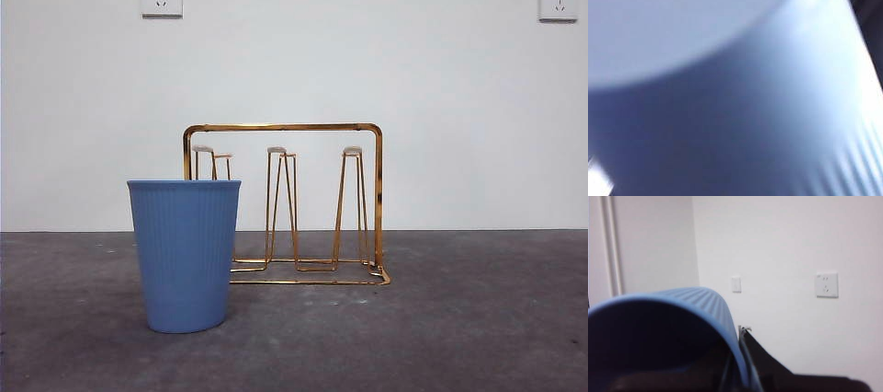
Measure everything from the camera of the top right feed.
the pale blue cup at pixel (740, 129) lateral offset from jaws:
left 0.7 centimeters
